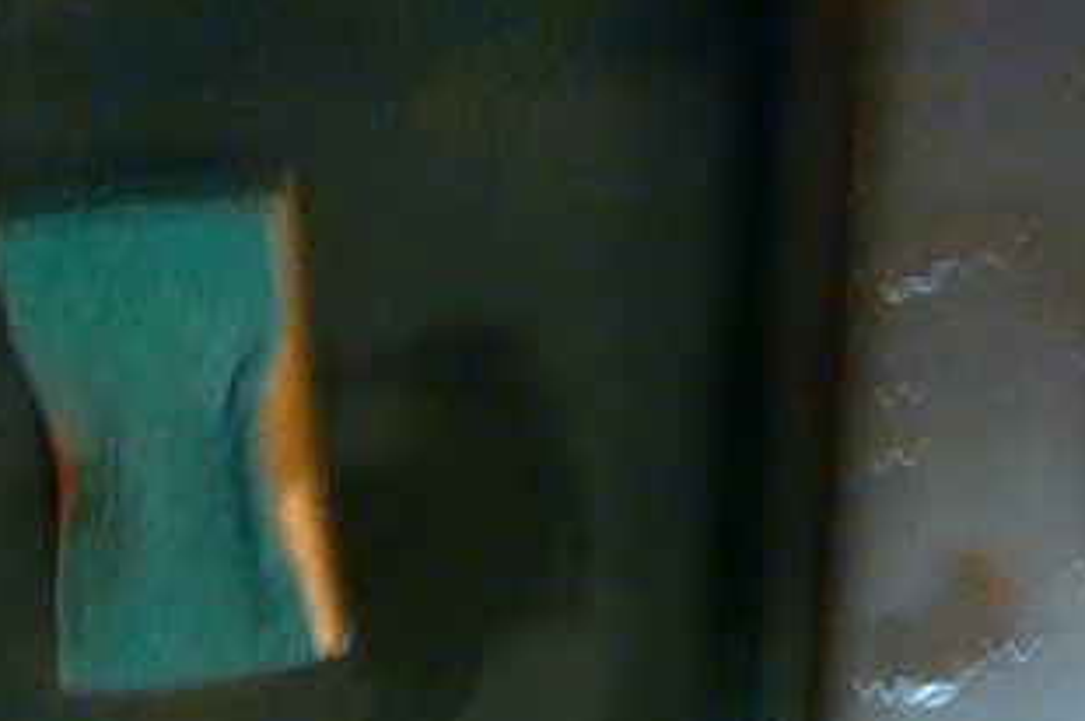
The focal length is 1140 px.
Q: Which way should someone move the sponge so it appears centred left-to-right in the photo, with the camera unchanged?
A: right
Q: The gripper's maximum opening is 3 cm. Is the sponge too wide to go between the fingers? Write 1 for yes and 0 for no.
A: 1
